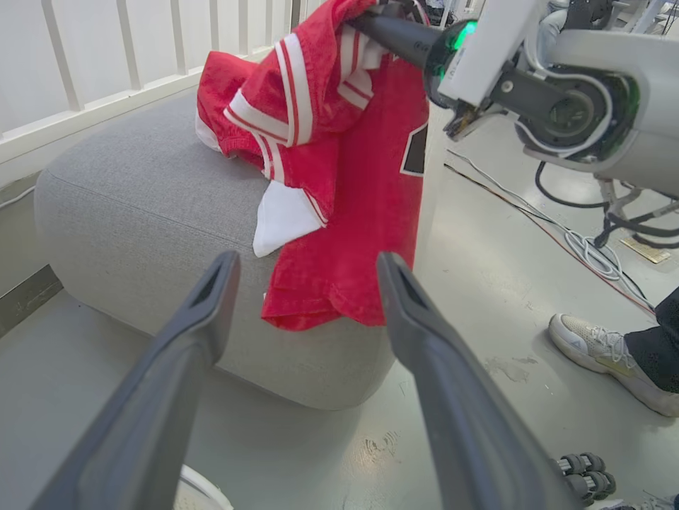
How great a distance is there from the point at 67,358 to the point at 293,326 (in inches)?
18.28

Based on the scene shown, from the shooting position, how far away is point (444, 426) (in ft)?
0.23

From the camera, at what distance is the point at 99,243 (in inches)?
15.84

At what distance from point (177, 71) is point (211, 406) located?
3.181 ft

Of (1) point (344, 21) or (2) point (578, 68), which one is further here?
(1) point (344, 21)

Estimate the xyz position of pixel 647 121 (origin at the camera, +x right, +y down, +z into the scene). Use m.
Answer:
(0.145, -0.063, 0.172)

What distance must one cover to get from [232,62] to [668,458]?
94.6 cm

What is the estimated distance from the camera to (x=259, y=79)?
0.22 m

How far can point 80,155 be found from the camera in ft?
1.38

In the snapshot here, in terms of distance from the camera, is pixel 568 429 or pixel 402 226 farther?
pixel 568 429

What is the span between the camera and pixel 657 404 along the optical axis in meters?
0.70

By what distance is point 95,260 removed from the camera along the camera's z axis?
41.9 centimetres

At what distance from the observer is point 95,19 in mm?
774

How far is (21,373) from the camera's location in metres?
0.50

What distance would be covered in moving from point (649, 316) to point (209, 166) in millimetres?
1106

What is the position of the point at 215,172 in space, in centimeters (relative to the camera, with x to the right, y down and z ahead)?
(-15.7, -10.5, 41.9)

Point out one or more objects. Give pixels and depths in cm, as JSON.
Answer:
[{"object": "seat", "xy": [141, 213], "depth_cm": 38.4}]

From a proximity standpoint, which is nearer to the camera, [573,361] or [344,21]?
[344,21]
